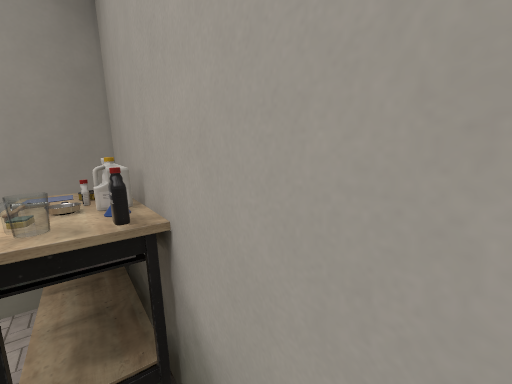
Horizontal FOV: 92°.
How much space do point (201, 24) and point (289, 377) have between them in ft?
2.61

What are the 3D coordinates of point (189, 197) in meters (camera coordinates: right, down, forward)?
(-0.216, 0.018, 0.809)

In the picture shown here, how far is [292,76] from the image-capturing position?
383mm

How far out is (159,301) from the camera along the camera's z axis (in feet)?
3.52

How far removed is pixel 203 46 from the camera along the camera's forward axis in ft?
1.99

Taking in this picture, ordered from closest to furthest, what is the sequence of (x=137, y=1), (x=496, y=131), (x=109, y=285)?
(x=496, y=131), (x=137, y=1), (x=109, y=285)

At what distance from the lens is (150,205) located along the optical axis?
1285mm

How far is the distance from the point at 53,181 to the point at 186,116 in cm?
188.0

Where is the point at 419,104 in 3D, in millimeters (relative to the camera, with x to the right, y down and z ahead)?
(164, -88, 249)

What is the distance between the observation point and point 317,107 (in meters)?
0.35

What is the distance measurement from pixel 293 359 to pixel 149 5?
117.5 cm

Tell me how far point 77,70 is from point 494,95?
2592 mm

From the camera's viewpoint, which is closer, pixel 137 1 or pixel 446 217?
pixel 446 217

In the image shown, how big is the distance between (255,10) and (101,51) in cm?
225.1

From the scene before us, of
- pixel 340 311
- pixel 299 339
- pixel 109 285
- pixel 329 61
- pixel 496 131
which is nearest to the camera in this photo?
pixel 496 131

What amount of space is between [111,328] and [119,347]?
0.610ft

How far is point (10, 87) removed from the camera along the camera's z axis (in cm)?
179.5

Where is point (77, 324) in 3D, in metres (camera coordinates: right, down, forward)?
(-1.009, 0.749, 1.409)

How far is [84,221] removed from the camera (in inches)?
42.24

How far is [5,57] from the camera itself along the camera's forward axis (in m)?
1.76

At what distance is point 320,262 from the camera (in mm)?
382

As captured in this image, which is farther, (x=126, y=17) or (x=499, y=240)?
(x=126, y=17)

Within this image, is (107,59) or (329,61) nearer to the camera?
(329,61)
